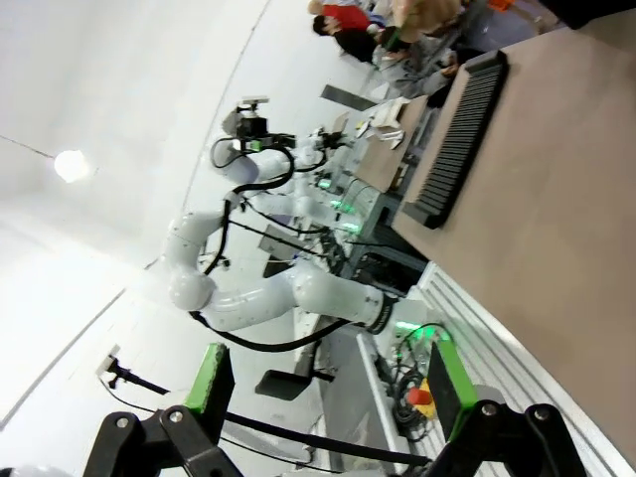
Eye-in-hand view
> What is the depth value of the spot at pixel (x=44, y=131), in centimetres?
429.4
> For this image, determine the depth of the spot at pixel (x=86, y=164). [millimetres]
4597
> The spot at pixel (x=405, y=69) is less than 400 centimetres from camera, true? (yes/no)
yes
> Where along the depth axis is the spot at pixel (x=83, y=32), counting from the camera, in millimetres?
3924
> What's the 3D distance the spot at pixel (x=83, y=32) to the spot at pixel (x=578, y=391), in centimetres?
635.1
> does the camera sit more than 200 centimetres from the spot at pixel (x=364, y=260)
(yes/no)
yes
